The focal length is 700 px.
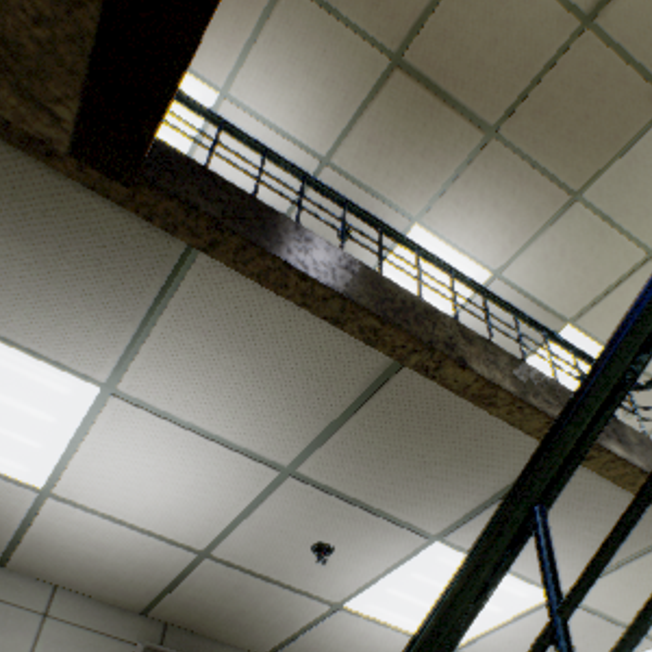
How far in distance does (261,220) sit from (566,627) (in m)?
2.15

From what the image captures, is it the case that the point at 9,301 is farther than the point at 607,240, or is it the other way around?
the point at 607,240

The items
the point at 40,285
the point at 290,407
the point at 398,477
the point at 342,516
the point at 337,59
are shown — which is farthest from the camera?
the point at 337,59

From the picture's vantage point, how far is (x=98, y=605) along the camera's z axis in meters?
4.54

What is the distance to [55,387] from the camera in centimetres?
328

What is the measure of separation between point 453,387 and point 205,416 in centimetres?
120

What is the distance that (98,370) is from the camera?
320 centimetres

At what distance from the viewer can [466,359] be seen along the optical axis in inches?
118

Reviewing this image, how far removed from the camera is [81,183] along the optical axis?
2525 mm

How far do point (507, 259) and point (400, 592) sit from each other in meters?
3.67

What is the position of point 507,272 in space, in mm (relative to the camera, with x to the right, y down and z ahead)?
(1753, -463, 6920)

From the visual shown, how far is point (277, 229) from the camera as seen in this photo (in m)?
2.79

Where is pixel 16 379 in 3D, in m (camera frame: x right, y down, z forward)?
(-1.47, 0.27, 3.26)

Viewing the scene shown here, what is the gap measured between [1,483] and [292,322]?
2061mm

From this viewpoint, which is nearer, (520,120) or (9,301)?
(9,301)

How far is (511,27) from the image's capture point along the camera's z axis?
561cm

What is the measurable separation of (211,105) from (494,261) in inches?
116

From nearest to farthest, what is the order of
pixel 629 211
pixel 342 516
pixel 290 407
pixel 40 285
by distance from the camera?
pixel 40 285, pixel 290 407, pixel 342 516, pixel 629 211

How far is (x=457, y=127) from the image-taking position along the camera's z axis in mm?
6085

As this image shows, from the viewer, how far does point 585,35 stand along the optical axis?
562cm

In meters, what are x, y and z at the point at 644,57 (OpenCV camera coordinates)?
(2.42, -1.98, 5.69)

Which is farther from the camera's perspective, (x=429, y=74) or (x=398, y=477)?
(x=429, y=74)

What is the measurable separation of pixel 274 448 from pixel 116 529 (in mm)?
1263
